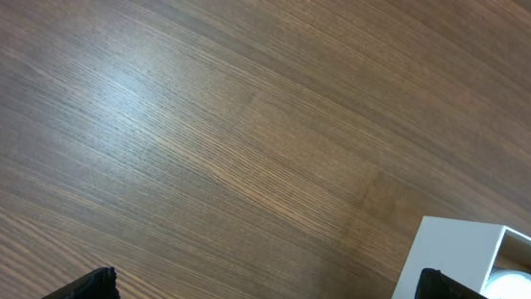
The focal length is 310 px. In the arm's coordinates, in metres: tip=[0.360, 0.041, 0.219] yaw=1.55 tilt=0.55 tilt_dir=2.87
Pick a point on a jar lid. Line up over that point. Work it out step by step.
Jar lid: at (517, 294)
Going straight down, the gripper lands at: (234, 223)
Gap right in the picture ~ 0.245 m
Gap up in the picture ~ -0.055 m
Picture right, in the arm's axes = (cos(yaw), sin(yaw)) = (cos(1.55), sin(1.55)) = (0.021, 1.000)
Picture up, in the arm's axes = (-sin(yaw), cos(yaw)) = (-1.000, 0.021)
Move = gap right * picture right + gap up * picture up = 0.245 * (0.021, 1.000) + (-0.055) * (-1.000, 0.021) = (0.060, 0.244) m
Goal = tip + move = (0.360, 0.041) + (0.060, 0.244) = (0.420, 0.285) m
Distance to move = sqrt(0.060**2 + 0.244**2) = 0.251 m
Lined up before the move (within 0.02 m)? 0.251 >= 0.02, so no
